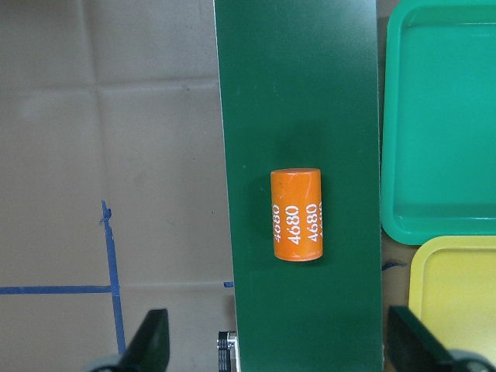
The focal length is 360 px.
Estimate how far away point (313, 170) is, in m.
0.332
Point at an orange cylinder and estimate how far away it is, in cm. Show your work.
Position in the image: (295, 186)
Edge pixels: (272, 215), (321, 213)
Span in pixels = √((321 - 272)² + (215 - 213)²) = 49 px
True span ≈ 4.6 cm
Depth = focal length · true span / span in pixels = 360 · 4.6 / 49 = 33.8 cm
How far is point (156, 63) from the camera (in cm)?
40.9
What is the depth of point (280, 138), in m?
0.344
